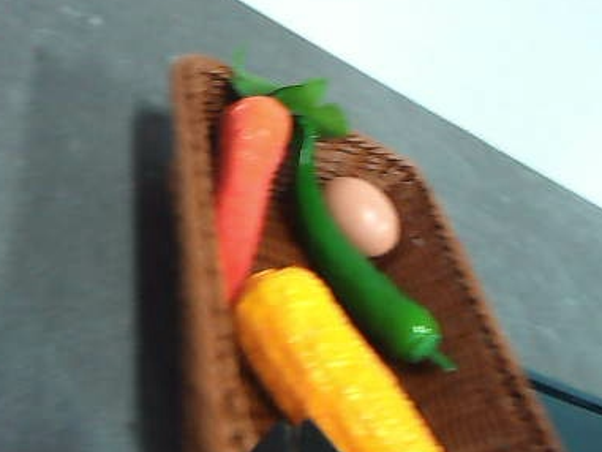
Question: Nearer to camera: the green pepper at x=361, y=282, or the spot at x=440, y=117?
A: the spot at x=440, y=117
B: the green pepper at x=361, y=282
Answer: B

Question: which one closer to camera, the spot at x=482, y=365 or the spot at x=424, y=271?
A: the spot at x=482, y=365
B: the spot at x=424, y=271
Answer: A

Question: Quick check: how far is the green pepper at x=361, y=282 from the spot at x=440, y=117?
A: 0.317 meters
B: 0.198 meters
C: 0.813 meters
D: 0.508 meters
Answer: D

Question: Tell me how far into the scene the spot at x=97, y=114 sits, measured from the camera.
A: 0.306 meters
B: 0.447 meters
Answer: B

